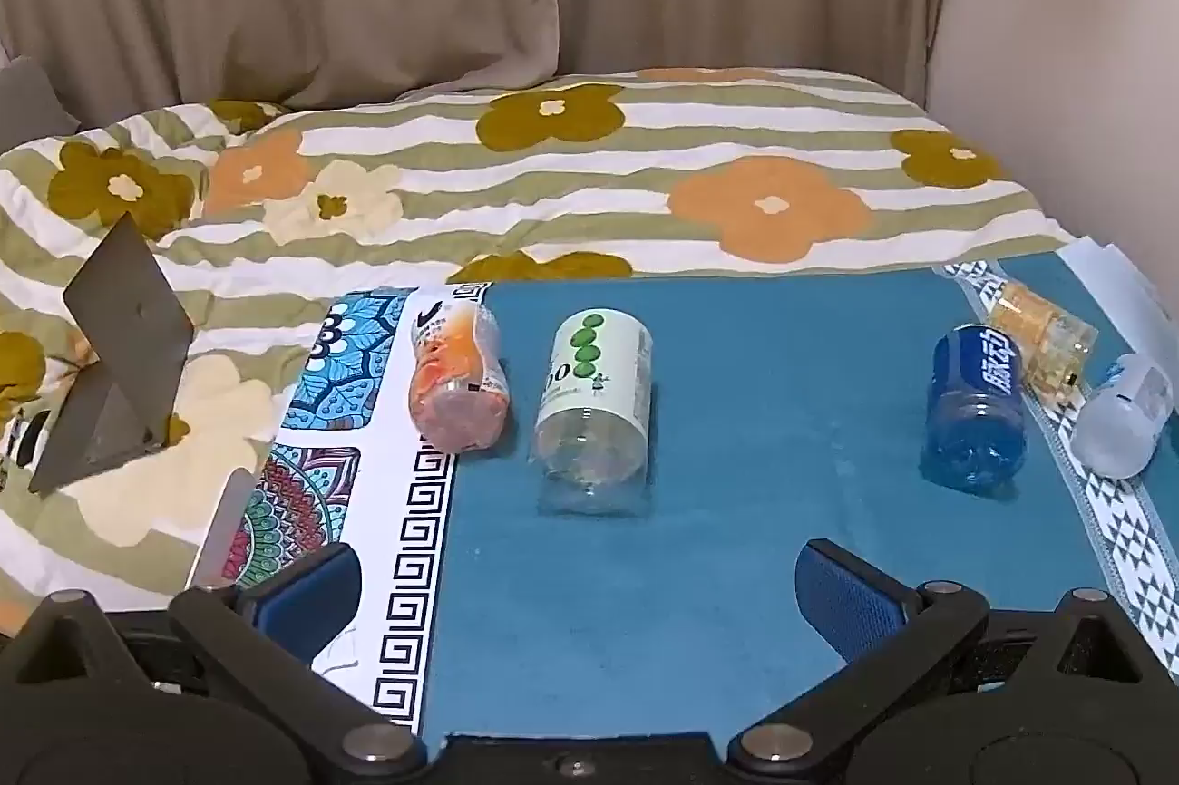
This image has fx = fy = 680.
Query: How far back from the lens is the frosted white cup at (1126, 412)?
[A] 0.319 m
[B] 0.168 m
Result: [A] 0.319 m
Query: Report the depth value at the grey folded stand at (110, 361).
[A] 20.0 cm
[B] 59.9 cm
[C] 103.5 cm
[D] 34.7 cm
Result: [B] 59.9 cm
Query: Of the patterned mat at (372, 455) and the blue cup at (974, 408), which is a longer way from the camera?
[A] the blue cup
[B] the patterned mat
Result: [B] the patterned mat
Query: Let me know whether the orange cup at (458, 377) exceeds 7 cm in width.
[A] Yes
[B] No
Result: [B] No
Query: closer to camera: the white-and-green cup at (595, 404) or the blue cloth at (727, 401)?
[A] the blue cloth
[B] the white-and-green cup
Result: [B] the white-and-green cup
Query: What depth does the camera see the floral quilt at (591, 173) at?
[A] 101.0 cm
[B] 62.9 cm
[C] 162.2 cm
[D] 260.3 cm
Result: [A] 101.0 cm
